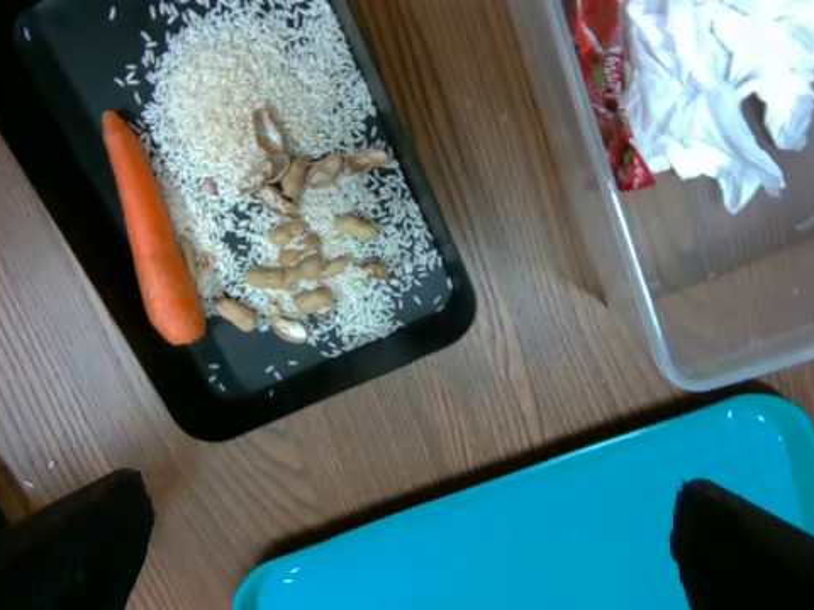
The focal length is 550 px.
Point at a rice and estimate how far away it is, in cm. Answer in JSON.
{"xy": [282, 68], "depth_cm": 30.2}
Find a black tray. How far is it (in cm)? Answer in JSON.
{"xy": [44, 110], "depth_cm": 30.2}
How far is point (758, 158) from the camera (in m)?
0.297
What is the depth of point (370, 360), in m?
0.342
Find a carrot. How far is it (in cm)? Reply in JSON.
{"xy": [168, 288], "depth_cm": 30.9}
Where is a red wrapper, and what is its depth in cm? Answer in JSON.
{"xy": [633, 178], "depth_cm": 27.2}
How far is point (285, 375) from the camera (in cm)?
35.0
